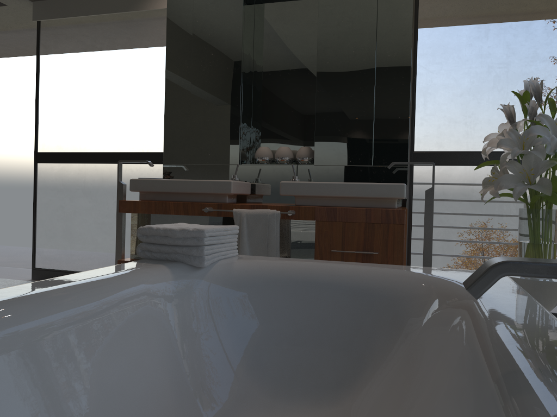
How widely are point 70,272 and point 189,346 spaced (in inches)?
109

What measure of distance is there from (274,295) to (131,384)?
2.10ft

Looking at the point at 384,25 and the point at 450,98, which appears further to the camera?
the point at 450,98

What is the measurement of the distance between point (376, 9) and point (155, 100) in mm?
3785

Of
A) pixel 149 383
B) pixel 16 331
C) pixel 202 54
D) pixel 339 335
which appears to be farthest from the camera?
pixel 202 54

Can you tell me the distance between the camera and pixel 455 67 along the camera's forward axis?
17.7 feet

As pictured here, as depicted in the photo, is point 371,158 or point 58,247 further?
point 58,247

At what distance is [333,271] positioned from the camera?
1815 mm

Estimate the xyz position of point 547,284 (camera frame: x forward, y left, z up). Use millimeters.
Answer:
(1764, -983, -297)

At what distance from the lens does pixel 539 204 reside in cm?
193

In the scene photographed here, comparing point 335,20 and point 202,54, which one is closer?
point 335,20

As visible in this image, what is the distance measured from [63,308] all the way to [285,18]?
2.96 metres

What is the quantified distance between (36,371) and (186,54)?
2.93 metres

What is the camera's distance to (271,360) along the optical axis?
172 centimetres

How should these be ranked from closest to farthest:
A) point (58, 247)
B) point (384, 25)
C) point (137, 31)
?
point (384, 25), point (58, 247), point (137, 31)

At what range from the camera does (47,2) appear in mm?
3944

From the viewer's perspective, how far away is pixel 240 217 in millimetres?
2877

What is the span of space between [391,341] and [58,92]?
644cm

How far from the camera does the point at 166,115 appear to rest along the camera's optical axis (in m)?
3.63

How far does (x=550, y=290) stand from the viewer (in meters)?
1.78

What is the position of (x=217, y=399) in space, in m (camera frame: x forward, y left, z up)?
(1.56, 0.20, -0.64)

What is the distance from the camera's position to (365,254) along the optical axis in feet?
9.03

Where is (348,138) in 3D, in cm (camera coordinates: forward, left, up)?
(322, -47, 44)
